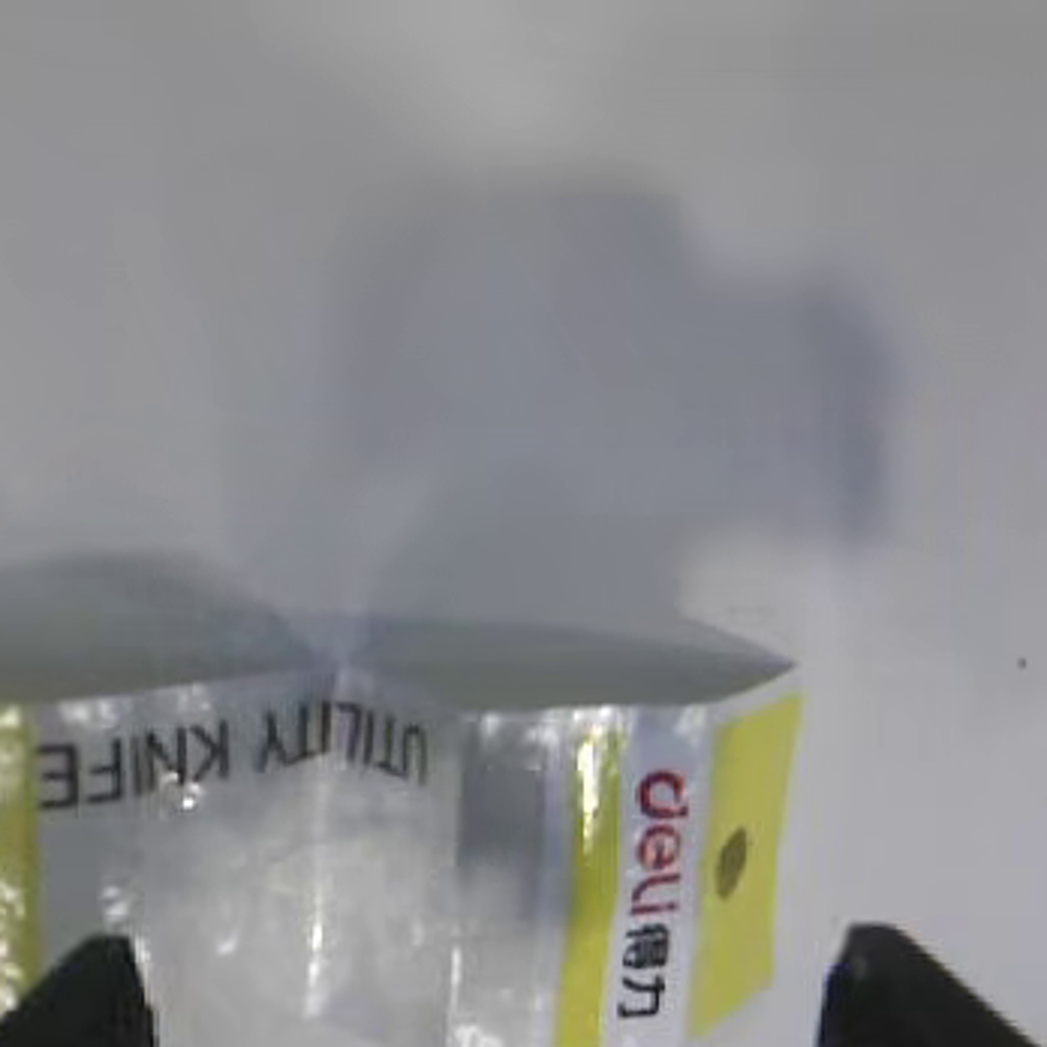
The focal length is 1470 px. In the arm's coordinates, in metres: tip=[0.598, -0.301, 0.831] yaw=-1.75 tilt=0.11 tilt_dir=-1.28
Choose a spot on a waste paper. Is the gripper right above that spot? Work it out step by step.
Waste paper: at (248, 861)
Spot straight below the gripper: (455, 860)
Error right in the picture ≈ -0.020 m
Error up in the picture ≈ -0.006 m
Picture right, in the arm's axes = (cos(yaw), sin(yaw)) = (cos(-1.75), sin(-1.75)) = (-0.178, -0.984)
Picture up, in the arm's axes = (-sin(yaw), cos(yaw)) = (0.984, -0.178)
Move = error right × picture right + error up × picture up = -0.020 × (-0.178, -0.984) + (-0.006) × (0.984, -0.178) = (-0.002, 0.021) m
Goal = tip + move = (0.598, -0.301) + (-0.002, 0.021) = (0.596, -0.280) m
Distance to move = √((-0.002)² + 0.021²) = 0.021 m
Lined up (within 0.02 m)? 0.021 ≥ 0.02, so no
